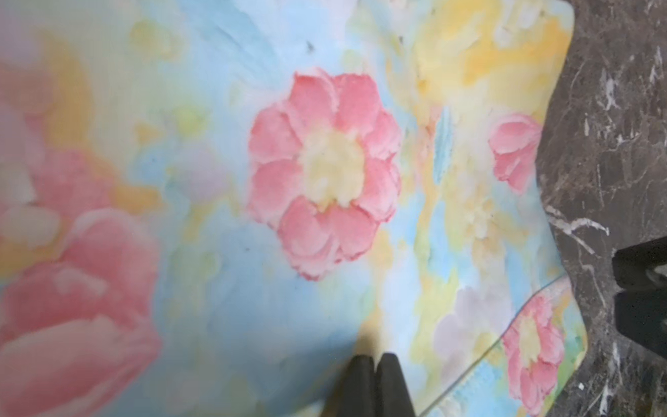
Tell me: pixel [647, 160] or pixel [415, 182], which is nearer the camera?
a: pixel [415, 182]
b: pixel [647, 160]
a
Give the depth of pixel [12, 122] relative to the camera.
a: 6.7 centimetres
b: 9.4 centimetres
a
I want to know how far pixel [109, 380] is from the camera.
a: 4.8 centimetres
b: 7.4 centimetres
b
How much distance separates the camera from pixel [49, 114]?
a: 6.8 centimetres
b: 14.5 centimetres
a
